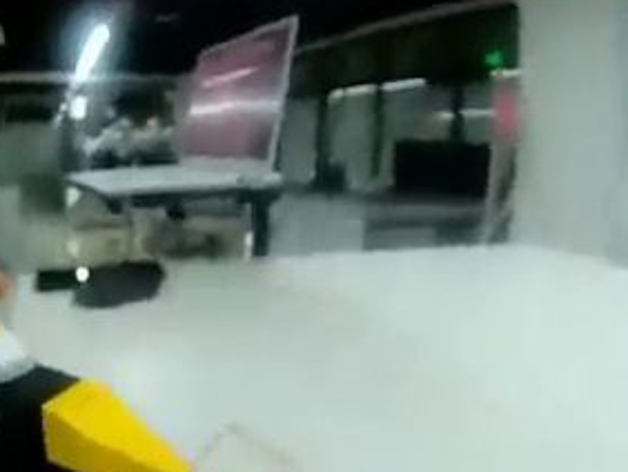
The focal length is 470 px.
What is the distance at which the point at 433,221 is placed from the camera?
2.64 meters

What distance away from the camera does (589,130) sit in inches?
101.35

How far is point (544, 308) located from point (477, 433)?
1.233 feet

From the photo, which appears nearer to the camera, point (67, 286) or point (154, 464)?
point (154, 464)

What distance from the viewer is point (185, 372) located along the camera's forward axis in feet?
1.11

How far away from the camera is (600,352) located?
42.2 cm

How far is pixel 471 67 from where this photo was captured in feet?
11.51

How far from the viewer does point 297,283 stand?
2.068ft

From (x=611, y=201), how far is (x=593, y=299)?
2.31 meters

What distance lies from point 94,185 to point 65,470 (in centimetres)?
54.5

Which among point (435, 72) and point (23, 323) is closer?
point (23, 323)

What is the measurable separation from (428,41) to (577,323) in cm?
381.9

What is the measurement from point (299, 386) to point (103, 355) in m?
0.16

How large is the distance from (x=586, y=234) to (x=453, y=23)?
2.11m

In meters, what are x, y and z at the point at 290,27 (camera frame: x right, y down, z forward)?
(-0.032, -0.319, 0.672)

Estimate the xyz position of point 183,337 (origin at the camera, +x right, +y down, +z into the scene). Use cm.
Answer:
(-11.7, 9.1, 40.8)

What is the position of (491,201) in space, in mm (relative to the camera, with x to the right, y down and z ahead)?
(1173, -241, 2982)

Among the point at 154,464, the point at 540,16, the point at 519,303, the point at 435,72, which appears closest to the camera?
the point at 154,464

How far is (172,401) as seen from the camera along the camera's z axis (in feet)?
0.95

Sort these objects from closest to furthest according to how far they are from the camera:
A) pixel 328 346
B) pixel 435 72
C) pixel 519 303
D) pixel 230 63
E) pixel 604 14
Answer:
pixel 328 346
pixel 519 303
pixel 230 63
pixel 604 14
pixel 435 72

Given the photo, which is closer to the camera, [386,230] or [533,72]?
[386,230]

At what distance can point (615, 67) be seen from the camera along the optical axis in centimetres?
237.8

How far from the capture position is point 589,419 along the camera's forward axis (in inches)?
11.24
